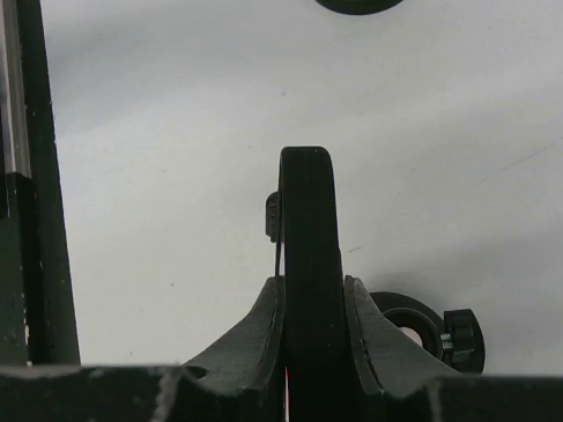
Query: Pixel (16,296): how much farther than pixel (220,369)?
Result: 32.0 cm.
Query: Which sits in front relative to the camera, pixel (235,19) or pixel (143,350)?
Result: Pixel (143,350).
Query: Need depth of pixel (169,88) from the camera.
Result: 43.1 cm.
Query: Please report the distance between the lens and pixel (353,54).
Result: 40.0 cm.
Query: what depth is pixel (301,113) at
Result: 39.4 cm.
